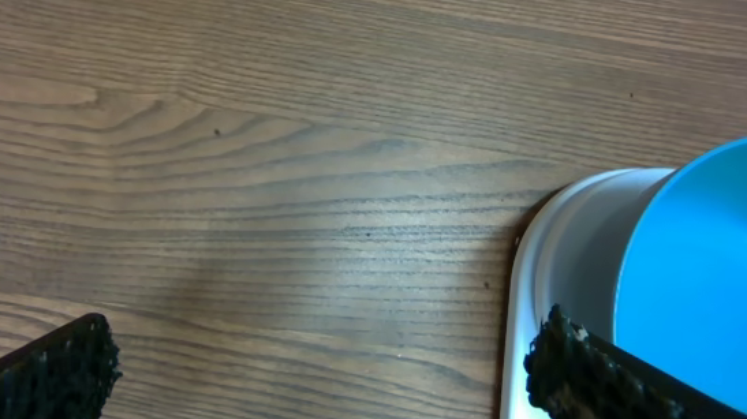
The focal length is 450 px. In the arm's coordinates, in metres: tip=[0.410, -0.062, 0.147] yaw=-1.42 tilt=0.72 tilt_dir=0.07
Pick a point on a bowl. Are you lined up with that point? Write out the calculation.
Bowl: at (714, 265)
Going straight down, the gripper lands at: (310, 318)
Error right in the picture ~ 0.195 m
Error up in the picture ~ 0.028 m
Picture right, in the arm's axes = (cos(yaw), sin(yaw)) = (cos(-1.42), sin(-1.42)) = (0.150, -0.989)
Picture up, in the arm's axes = (-sin(yaw), cos(yaw)) = (0.989, 0.150)
Move = error right * picture right + error up * picture up = 0.195 * (0.150, -0.989) + 0.028 * (0.989, 0.150) = (0.057, -0.189) m
Target = tip + move = (0.410, -0.062) + (0.057, -0.189) = (0.467, -0.251) m
Length of the move = sqrt(0.057**2 + (-0.189)**2) = 0.197 m
Lined up (within 0.02 m)? 0.197 >= 0.02, so no
